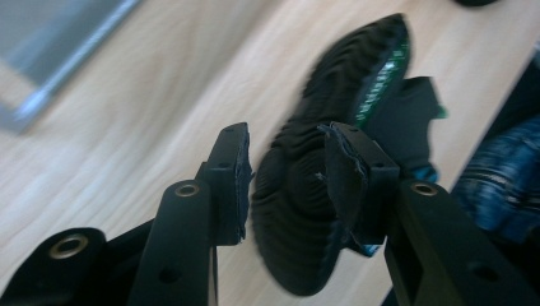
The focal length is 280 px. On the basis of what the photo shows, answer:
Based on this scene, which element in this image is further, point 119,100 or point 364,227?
point 119,100

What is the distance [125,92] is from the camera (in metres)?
0.21

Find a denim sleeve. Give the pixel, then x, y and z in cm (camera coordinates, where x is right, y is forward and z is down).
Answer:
(503, 185), at (22.3, 26.2, 3.1)

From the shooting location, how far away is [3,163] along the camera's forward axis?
192mm

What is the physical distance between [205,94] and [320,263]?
5.81 inches

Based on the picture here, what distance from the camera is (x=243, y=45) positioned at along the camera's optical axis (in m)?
0.23

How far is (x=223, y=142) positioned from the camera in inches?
3.86

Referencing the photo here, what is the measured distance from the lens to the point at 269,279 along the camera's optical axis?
205 mm

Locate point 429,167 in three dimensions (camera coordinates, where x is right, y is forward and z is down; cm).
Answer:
(10.0, 17.1, 0.9)

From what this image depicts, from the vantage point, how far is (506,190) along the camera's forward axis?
0.26 metres

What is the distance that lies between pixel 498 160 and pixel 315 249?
0.24 m

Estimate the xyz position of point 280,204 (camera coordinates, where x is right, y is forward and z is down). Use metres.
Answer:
(0.006, 0.164, 0.030)

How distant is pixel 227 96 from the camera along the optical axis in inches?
8.58

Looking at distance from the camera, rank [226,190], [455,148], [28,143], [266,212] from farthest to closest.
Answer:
[455,148]
[28,143]
[266,212]
[226,190]

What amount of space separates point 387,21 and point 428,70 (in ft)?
0.30

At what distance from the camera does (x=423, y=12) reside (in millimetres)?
251

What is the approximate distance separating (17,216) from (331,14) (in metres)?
0.28

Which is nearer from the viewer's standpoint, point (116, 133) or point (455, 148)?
point (116, 133)
